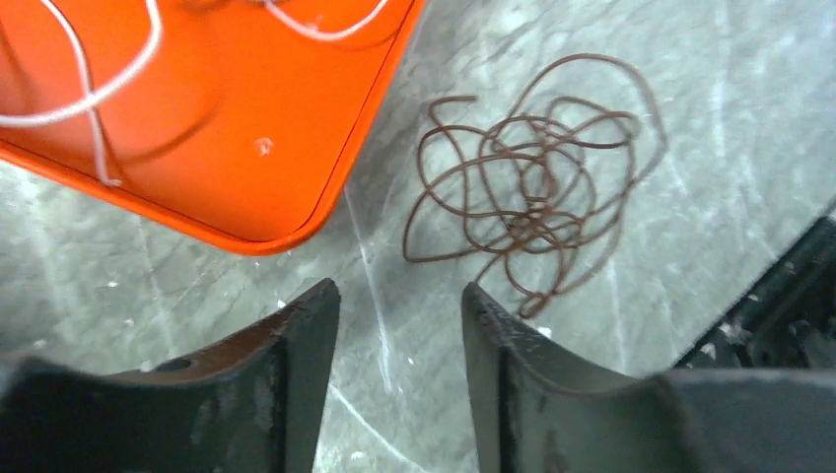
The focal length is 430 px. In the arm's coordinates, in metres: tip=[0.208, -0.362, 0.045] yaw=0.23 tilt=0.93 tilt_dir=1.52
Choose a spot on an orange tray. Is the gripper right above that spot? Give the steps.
Orange tray: at (244, 86)
Going straight down, the gripper lands at: (375, 279)
Error right in the picture ≈ -0.052 m
Error up in the picture ≈ 0.073 m
Picture right, in the arm's axes = (cos(yaw), sin(yaw)) = (cos(0.23), sin(0.23)) = (0.974, 0.228)
Picture up, in the arm's axes = (-sin(yaw), cos(yaw)) = (-0.228, 0.974)
Move = error right * picture right + error up * picture up = -0.052 * (0.974, 0.228) + 0.073 * (-0.228, 0.974) = (-0.067, 0.059) m
Target = tip + move = (0.208, -0.362) + (-0.067, 0.059) = (0.141, -0.303) m
Distance to move = sqrt((-0.067)^2 + 0.059^2) = 0.089 m
Lined up (within 0.02 m)? 0.089 >= 0.02, so no
